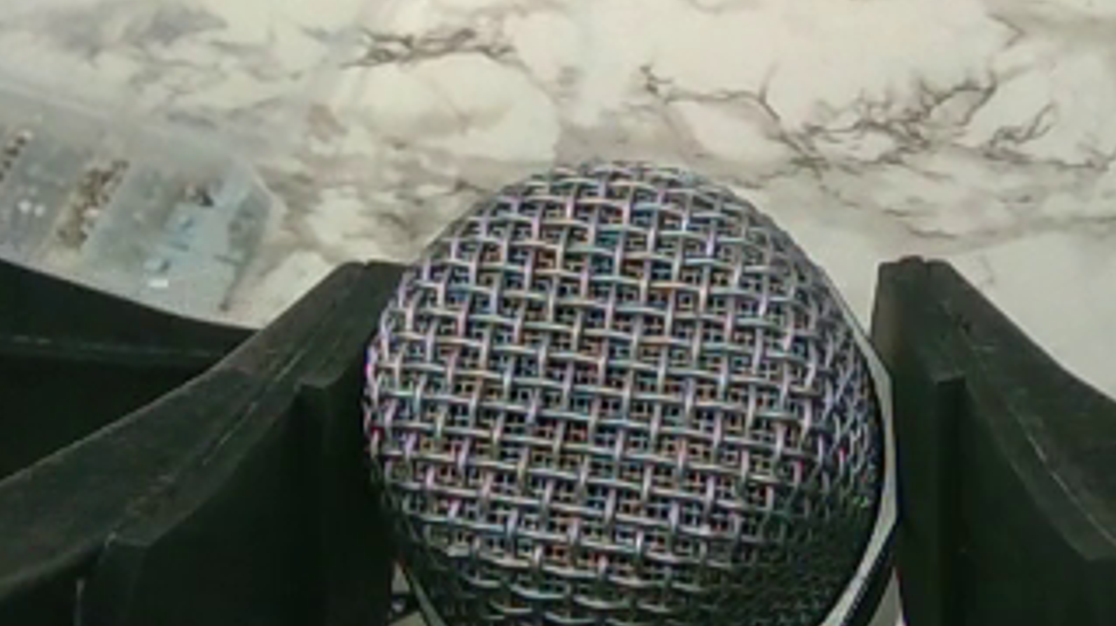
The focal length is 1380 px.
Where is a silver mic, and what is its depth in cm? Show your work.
Position in the image: (624, 400)
Opposite edges: (369, 451), (890, 451)
Size in the image = 890 - 369 = 521 px
Real size ≈ 4.4 cm
Depth = focal length * real size / size in the image = 1380 * 4.4 / 521 = 11.7 cm
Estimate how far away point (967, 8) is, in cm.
58.2
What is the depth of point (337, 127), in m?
0.606
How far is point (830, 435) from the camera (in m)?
0.113
